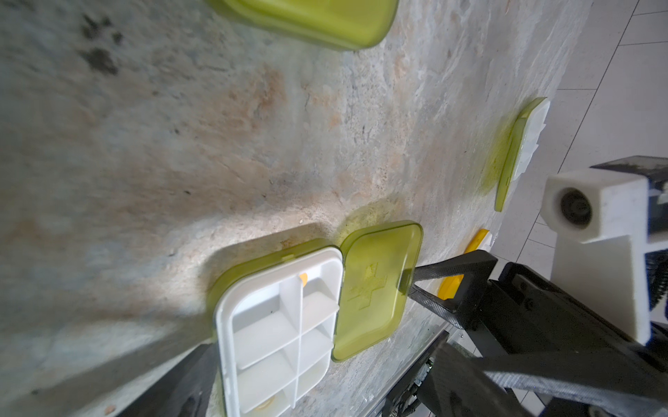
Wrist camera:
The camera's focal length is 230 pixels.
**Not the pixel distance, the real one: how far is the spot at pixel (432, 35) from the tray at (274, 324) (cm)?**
16.5 centimeters

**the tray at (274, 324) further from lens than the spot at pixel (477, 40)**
nope

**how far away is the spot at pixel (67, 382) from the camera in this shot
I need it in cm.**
7.0 centimeters

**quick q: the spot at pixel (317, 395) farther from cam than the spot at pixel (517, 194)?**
nope

